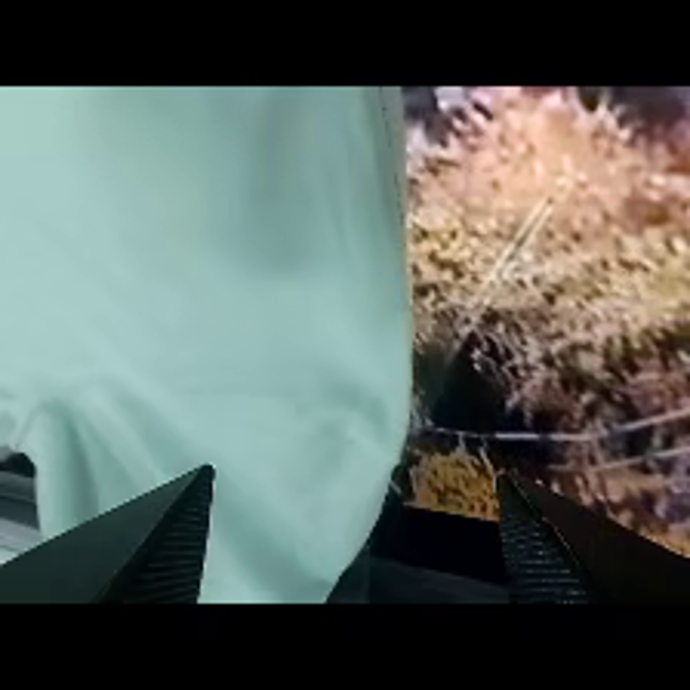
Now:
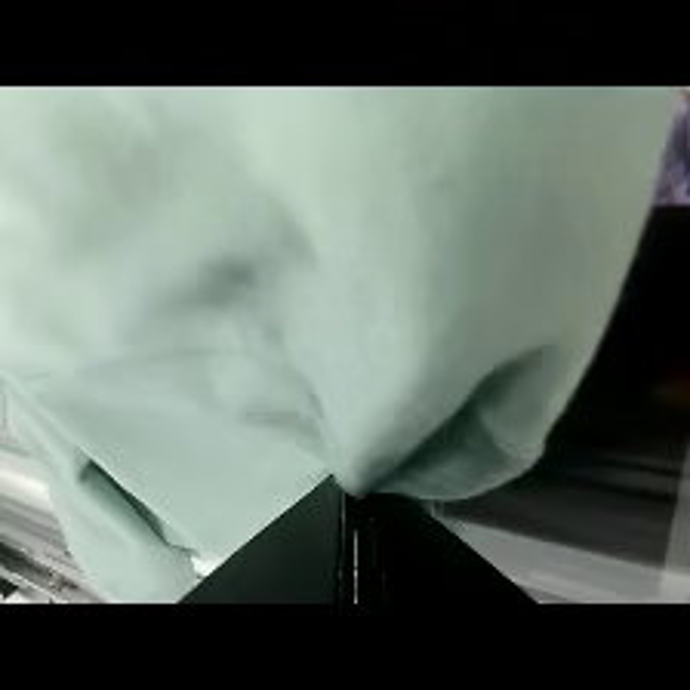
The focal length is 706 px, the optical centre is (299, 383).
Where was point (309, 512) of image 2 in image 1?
on the gripper
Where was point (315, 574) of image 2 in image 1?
on the gripper
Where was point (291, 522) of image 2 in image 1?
on the gripper
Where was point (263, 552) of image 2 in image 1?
on the gripper
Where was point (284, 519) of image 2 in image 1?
on the gripper
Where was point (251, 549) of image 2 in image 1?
on the gripper
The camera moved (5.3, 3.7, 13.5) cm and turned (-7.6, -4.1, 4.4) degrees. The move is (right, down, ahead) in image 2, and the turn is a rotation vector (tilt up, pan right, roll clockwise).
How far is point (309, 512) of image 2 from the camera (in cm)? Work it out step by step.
In image 1: it moves with the camera, so can't triangulate
Depth by eye ≈ 13.4 cm
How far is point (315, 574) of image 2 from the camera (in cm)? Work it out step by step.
In image 1: it moves with the camera, so can't triangulate
Depth by eye ≈ 10.8 cm
